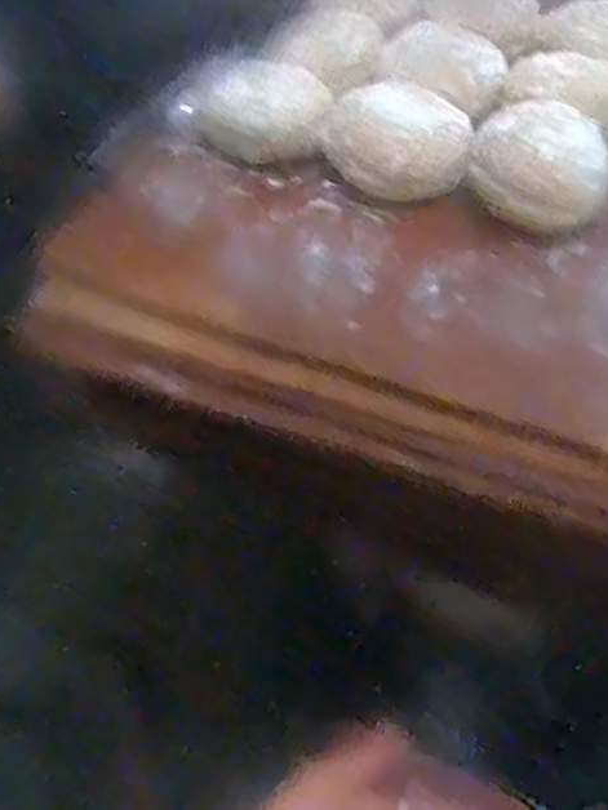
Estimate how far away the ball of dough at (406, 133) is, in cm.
46.0
